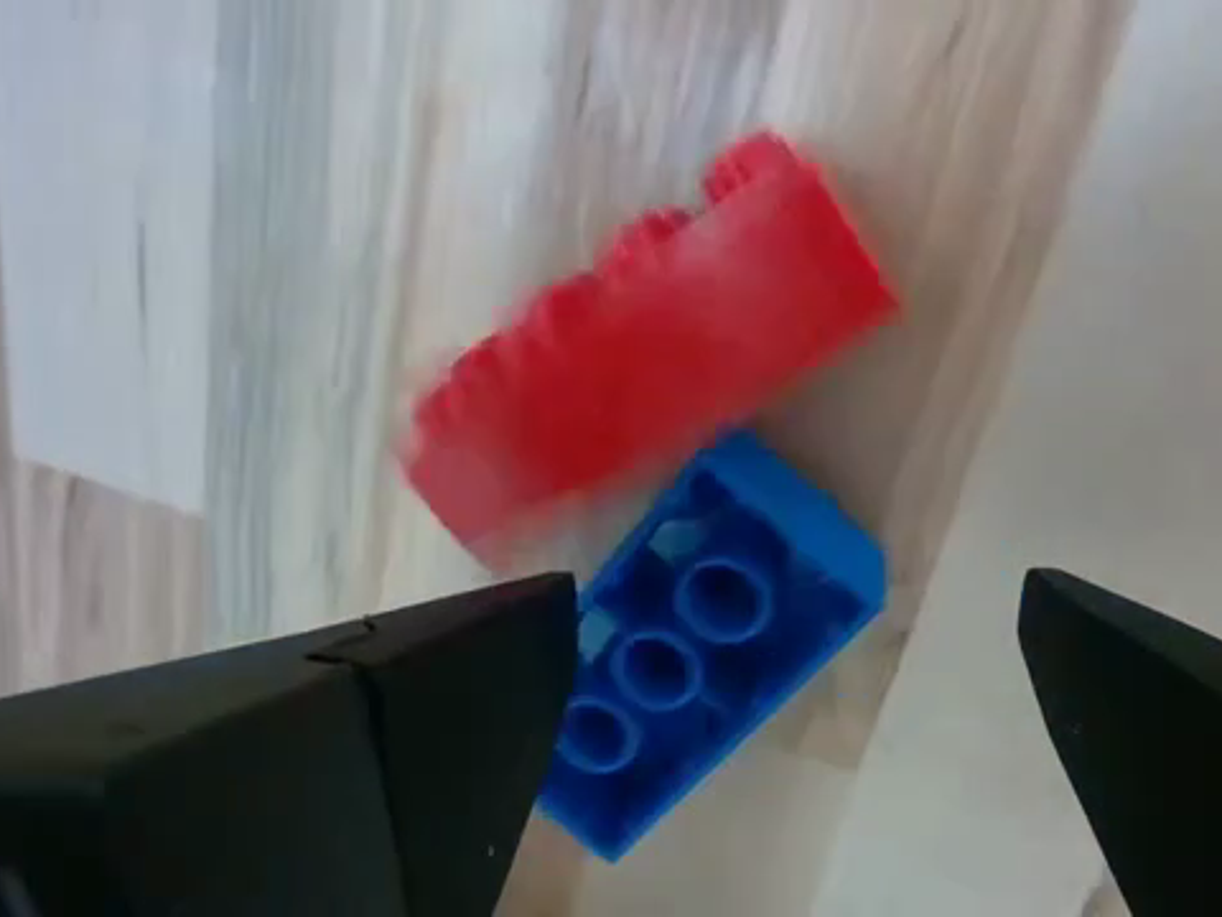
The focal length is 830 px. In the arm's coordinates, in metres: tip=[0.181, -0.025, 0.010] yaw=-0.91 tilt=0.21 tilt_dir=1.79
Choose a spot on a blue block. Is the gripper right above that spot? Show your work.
Blue block: pixel (703, 640)
Going straight down, the gripper lands at: (806, 585)
Gap right in the image: about -0.015 m
Gap up in the image: about -0.009 m
Image right, in the arm's axes = (cos(yaw), sin(yaw)) = (cos(-0.91), sin(-0.91)) = (0.614, -0.790)
Image up, in the arm's axes = (-sin(yaw), cos(yaw)) = (0.790, 0.614)
Move = gap right * image right + gap up * image up = -0.015 * (0.614, -0.790) + (-0.009) * (0.790, 0.614) = (-0.016, 0.006) m
New position = tip + move = (0.181, -0.025) + (-0.016, 0.006) = (0.165, -0.019) m
Length of the move = sqrt((-0.016)^2 + 0.006^2) = 0.017 m
Lined up (within 0.02 m)? 0.017 < 0.02, so yes
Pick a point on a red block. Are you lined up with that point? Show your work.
Red block: pixel (653, 345)
Going straight down, the gripper lands at: (806, 585)
Gap right in the image: about -0.020 m
Gap up in the image: about 0.035 m
Image right, in the arm's axes = (cos(yaw), sin(yaw)) = (cos(-0.91), sin(-0.91)) = (0.614, -0.790)
Image up, in the arm's axes = (-sin(yaw), cos(yaw)) = (0.790, 0.614)
Move = gap right * image right + gap up * image up = -0.020 * (0.614, -0.790) + 0.035 * (0.790, 0.614) = (0.015, 0.037) m
New position = tip + move = (0.181, -0.025) + (0.015, 0.037) = (0.196, 0.012) m
Length of the move = sqrt(0.015^2 + 0.037^2) = 0.040 m
Lined up (within 0.02 m)? 0.040 >= 0.02, so no
